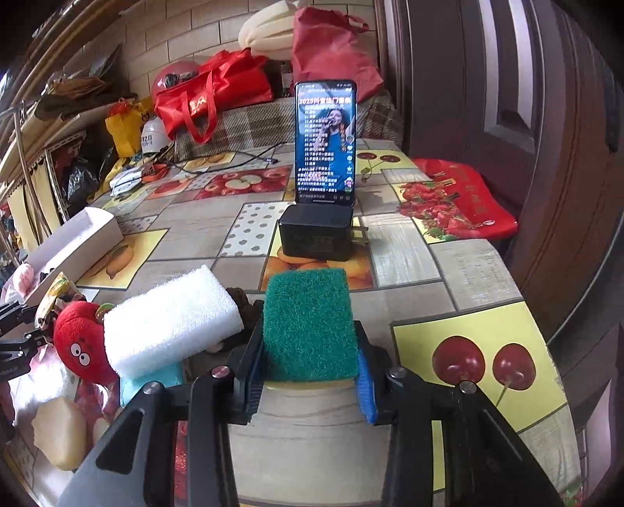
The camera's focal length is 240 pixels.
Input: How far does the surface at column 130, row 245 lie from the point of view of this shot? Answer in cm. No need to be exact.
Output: about 28 centimetres
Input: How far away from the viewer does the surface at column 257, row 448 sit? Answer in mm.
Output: about 104 millimetres
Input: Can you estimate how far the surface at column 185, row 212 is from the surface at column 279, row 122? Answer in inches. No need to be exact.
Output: about 18 inches
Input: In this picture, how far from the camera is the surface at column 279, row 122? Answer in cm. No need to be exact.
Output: about 62 centimetres
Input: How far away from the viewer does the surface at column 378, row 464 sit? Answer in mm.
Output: about 91 millimetres
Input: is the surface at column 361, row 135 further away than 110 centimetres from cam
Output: no
